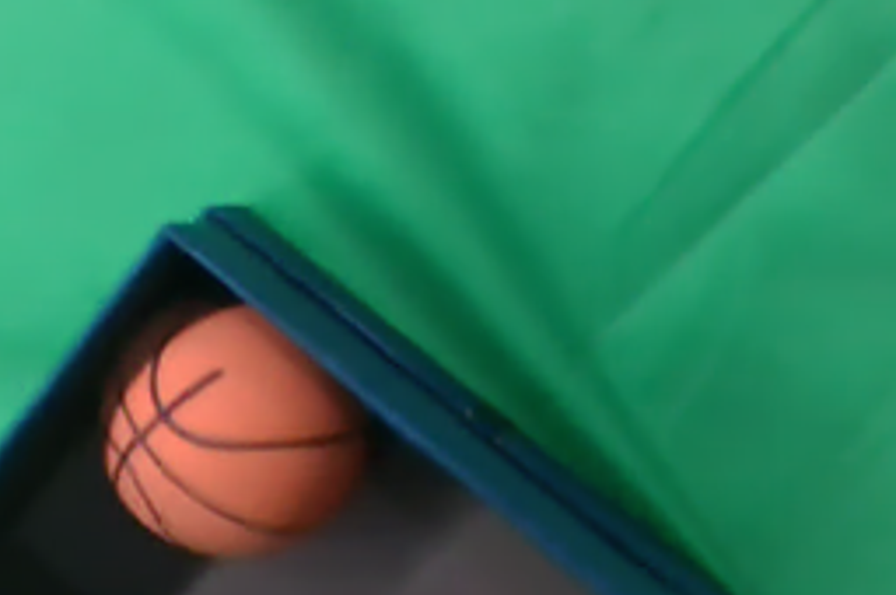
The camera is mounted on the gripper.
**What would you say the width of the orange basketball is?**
roughly 5.1 cm

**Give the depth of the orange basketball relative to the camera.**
Around 33.2 cm.

